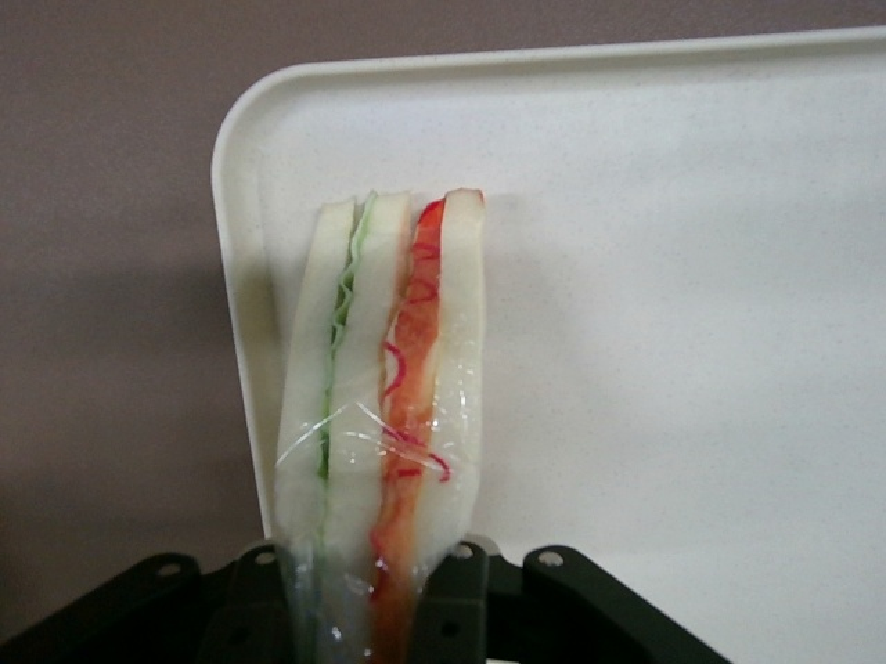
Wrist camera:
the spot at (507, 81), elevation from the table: 0.0 cm
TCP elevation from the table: 3.8 cm
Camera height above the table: 18.4 cm
